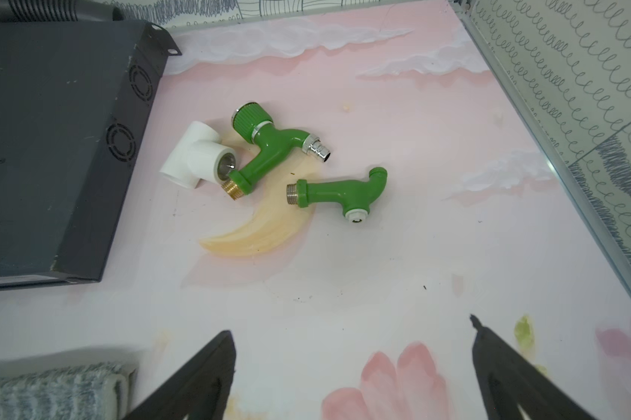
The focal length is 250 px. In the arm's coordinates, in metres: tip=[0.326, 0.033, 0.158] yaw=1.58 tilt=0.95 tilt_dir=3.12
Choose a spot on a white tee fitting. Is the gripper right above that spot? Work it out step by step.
White tee fitting: at (199, 152)
Going straight down, the gripper lands at: (347, 343)
Gap right in the picture ≈ -0.150 m
Gap up in the picture ≈ 0.155 m
Picture right, in the arm's axes = (cos(yaw), sin(yaw)) = (cos(1.58), sin(1.58)) = (-0.009, 1.000)
Picture up, in the arm's axes = (-sin(yaw), cos(yaw)) = (-1.000, -0.009)
Move = gap right × picture right + gap up × picture up = -0.150 × (-0.009, 1.000) + 0.155 × (-1.000, -0.009) = (-0.154, -0.151) m
New position = tip + move = (0.326, 0.033) + (-0.154, -0.151) = (0.172, -0.118) m
Distance to move = √((-0.154)² + (-0.151)²) = 0.216 m
Lined up (within 0.02 m)? 0.216 ≥ 0.02, so no
